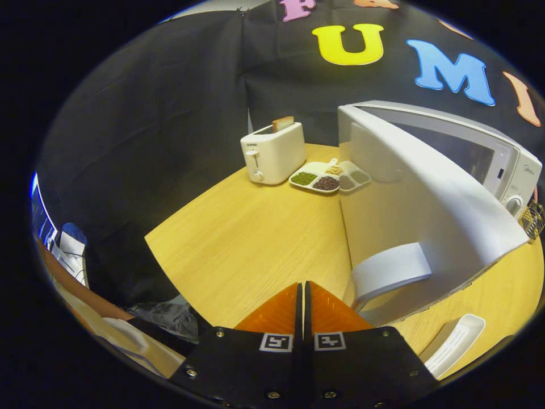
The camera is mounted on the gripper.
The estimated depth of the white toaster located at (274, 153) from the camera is 47.6 centimeters.
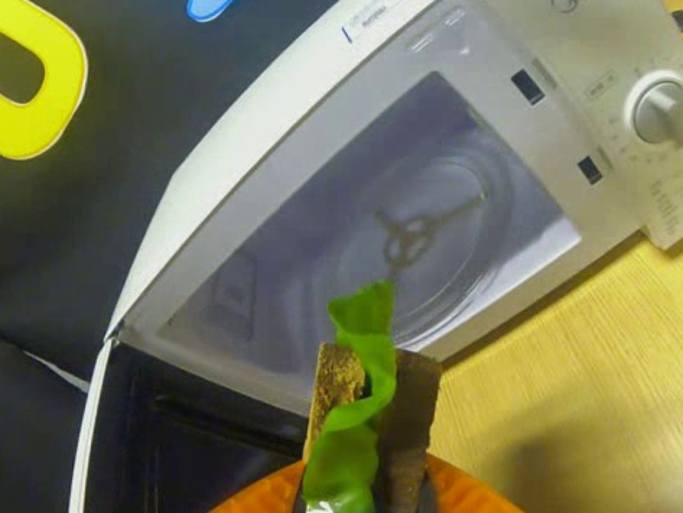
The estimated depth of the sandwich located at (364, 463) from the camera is 11.0 centimeters.
